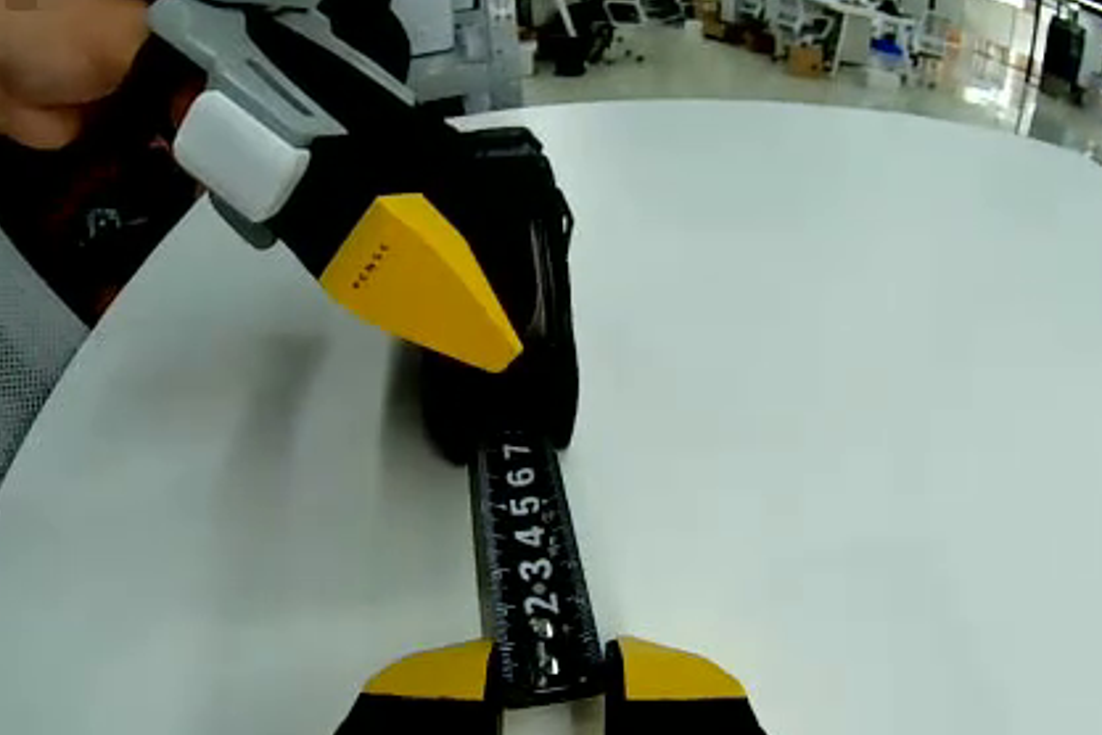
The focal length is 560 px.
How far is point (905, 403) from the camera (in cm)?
18.6
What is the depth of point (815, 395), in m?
0.19
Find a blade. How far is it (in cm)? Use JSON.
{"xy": [527, 543], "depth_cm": 13.4}
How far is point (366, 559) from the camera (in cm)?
15.2
